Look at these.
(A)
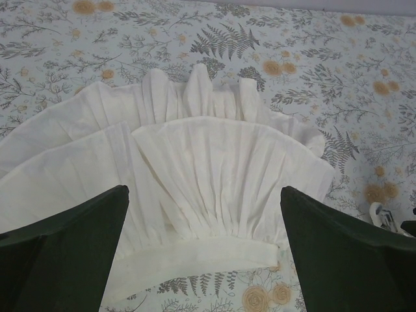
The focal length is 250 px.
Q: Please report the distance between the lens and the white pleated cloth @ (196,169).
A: Roughly 368 mm.
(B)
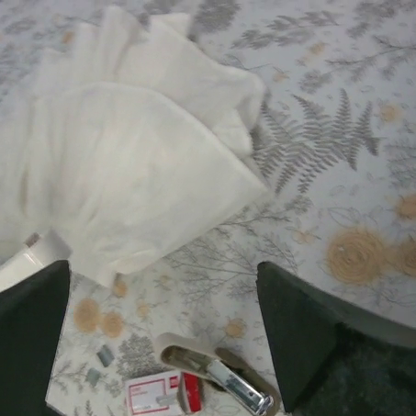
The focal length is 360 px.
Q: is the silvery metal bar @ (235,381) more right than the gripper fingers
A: Yes.
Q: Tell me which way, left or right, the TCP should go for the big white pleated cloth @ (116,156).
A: Left.
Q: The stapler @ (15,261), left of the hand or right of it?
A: Left.
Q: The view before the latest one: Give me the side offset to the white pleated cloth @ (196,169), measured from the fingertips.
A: Left: 15 mm.
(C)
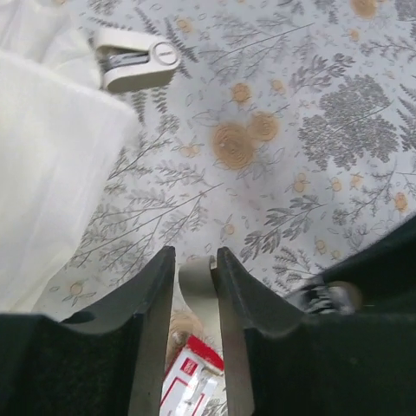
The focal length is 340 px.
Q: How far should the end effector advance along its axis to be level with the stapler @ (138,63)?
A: Roughly 179 mm.
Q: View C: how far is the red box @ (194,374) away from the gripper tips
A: Roughly 137 mm.
